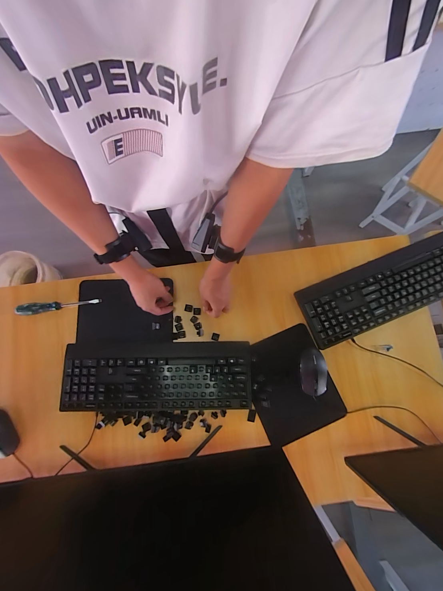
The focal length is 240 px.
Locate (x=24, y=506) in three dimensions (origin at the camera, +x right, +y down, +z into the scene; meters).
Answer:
(-0.412, 0.441, 0.507)

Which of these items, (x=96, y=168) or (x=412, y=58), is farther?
(x=96, y=168)

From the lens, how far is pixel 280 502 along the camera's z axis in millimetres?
729

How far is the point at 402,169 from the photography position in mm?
1297

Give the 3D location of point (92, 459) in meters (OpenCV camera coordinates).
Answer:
(-0.291, 0.370, 0.549)

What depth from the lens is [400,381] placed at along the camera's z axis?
584mm

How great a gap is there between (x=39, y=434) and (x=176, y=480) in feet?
1.355

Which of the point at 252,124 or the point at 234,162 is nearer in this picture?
the point at 252,124

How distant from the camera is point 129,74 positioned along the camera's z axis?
0.696ft

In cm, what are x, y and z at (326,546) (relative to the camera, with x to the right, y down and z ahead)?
(28.8, 68.6, 66.4)

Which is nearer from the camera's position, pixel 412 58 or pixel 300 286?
pixel 412 58

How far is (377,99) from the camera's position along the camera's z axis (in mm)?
227

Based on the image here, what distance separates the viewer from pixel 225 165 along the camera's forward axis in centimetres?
30.5

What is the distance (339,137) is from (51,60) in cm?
26.3

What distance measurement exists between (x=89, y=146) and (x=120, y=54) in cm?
7.8

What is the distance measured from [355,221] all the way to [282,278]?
1090 mm

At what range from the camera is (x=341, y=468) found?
549 mm

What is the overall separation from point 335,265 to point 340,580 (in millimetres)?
810

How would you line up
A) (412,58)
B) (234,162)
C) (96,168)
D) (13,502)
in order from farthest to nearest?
(13,502), (234,162), (96,168), (412,58)

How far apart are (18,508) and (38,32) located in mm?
758

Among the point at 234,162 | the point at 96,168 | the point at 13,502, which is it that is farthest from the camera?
the point at 13,502

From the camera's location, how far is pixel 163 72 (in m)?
0.208

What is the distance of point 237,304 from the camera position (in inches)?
24.08
